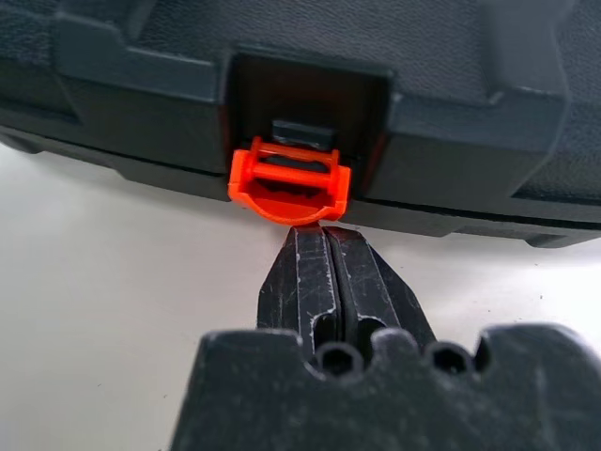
For my lab report, what is the width of the orange latch located at (291, 196) in centimetres? Leave out the unit.
1.7

Looking at this picture, how long is the orange latch located at (291, 196) in centimetres? Leave out the unit.
2.6

